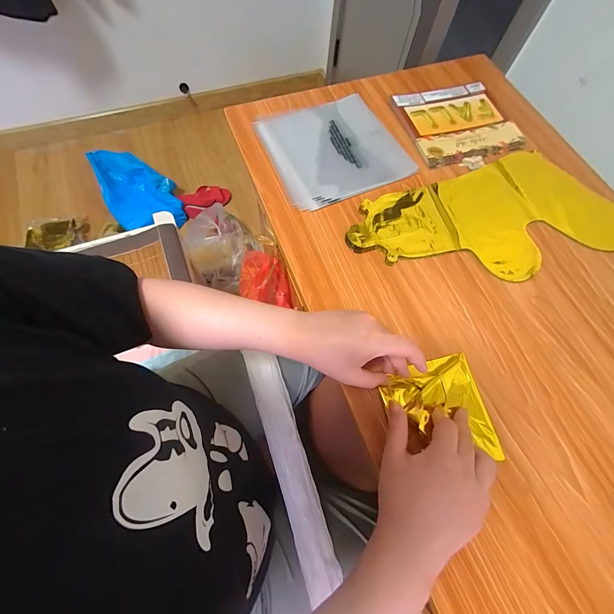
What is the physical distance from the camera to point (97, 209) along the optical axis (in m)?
1.43

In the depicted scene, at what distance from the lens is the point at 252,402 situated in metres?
0.55

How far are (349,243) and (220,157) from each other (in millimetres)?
1298

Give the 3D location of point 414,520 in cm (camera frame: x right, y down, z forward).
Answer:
(9.4, 18.8, 26.6)

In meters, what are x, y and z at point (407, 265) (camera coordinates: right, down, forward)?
(0.142, -0.059, 0.428)

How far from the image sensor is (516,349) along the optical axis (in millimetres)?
388

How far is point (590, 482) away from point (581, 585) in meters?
0.10

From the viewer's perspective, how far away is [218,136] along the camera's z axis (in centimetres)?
151.2

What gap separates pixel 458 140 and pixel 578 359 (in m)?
0.38

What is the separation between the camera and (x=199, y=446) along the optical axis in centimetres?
30.2

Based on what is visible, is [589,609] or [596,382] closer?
[589,609]

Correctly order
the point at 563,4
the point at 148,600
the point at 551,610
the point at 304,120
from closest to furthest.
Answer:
the point at 551,610
the point at 148,600
the point at 304,120
the point at 563,4

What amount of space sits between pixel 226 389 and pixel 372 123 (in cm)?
53.5

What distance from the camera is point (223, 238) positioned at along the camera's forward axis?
115.9 centimetres

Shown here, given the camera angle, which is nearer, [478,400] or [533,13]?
[478,400]

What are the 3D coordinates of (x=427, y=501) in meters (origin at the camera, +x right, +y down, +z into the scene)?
(0.106, 0.171, 0.266)

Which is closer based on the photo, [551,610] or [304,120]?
[551,610]

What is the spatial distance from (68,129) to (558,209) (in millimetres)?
1914

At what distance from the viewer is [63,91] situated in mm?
1231

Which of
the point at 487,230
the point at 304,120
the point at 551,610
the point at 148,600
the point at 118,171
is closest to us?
the point at 551,610

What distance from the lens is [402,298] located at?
0.42 m

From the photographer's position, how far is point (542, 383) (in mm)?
372

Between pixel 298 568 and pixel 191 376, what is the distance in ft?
1.11
